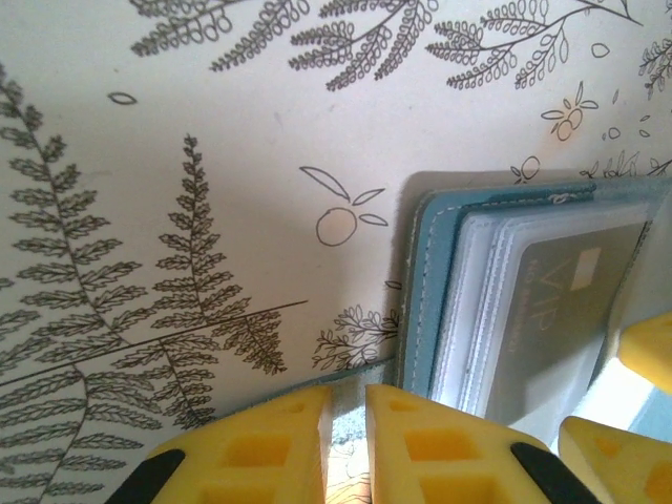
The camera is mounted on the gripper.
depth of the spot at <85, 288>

63 mm

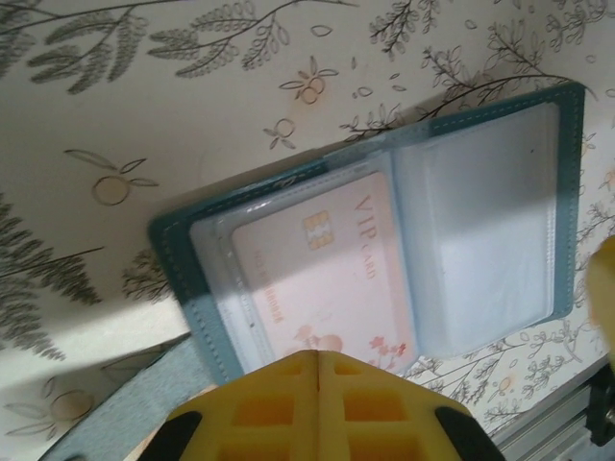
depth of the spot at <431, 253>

137 mm

